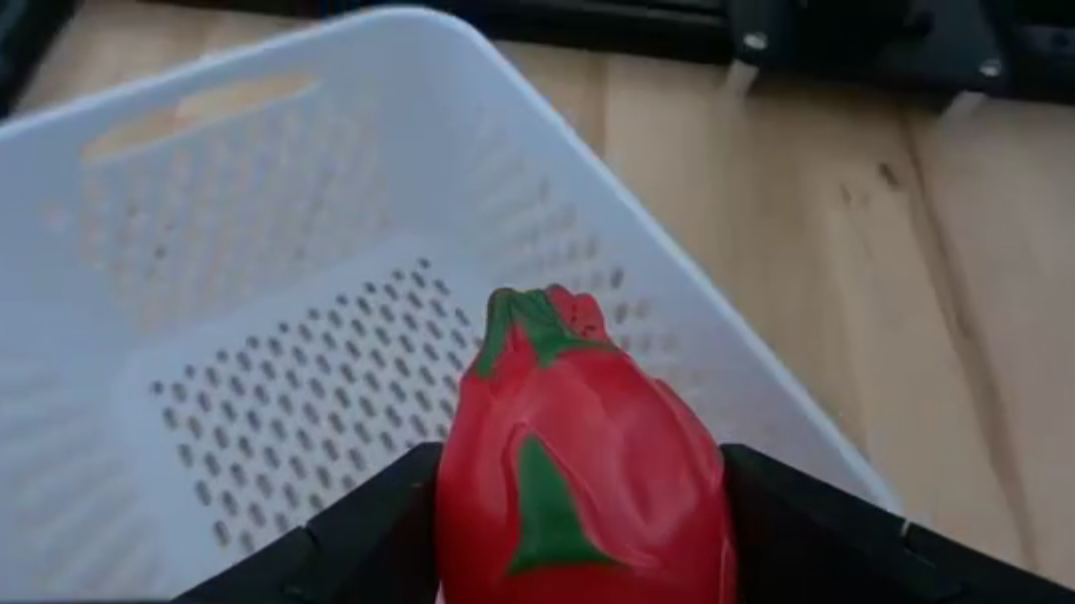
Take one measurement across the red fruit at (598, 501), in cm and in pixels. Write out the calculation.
True size ≈ 4.1 cm
Endpoints: (436, 501), (728, 501)
Size in pixels = 728 - 436 = 292 px
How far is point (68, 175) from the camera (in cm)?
16.7
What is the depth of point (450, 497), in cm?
9.0
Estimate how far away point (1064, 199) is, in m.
0.287
